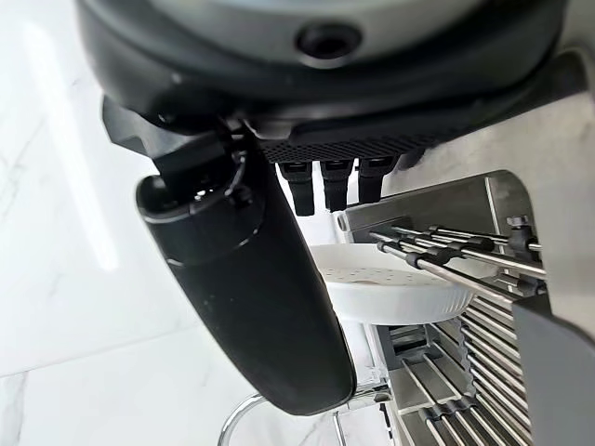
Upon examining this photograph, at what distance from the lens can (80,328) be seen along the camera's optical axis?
0.53m

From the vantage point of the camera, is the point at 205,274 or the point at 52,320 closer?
the point at 205,274

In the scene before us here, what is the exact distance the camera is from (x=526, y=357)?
8.8cm

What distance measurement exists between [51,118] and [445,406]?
752mm

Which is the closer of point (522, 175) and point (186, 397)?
point (522, 175)

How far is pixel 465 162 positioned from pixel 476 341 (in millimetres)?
257

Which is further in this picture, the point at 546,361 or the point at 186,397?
the point at 186,397

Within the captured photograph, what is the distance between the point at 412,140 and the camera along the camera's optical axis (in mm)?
66

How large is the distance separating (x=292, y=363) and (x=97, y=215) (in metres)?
0.58

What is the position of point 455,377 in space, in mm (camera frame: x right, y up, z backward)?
(189, -176, -337)

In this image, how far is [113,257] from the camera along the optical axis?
1.742ft

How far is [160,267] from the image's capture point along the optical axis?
54.3 cm

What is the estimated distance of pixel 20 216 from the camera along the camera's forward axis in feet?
1.68

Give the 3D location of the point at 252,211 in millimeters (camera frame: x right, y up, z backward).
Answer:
(-10, 5, -63)

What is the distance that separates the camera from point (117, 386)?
540 millimetres

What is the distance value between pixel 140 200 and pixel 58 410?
0.73 meters

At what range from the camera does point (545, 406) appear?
0.09 meters

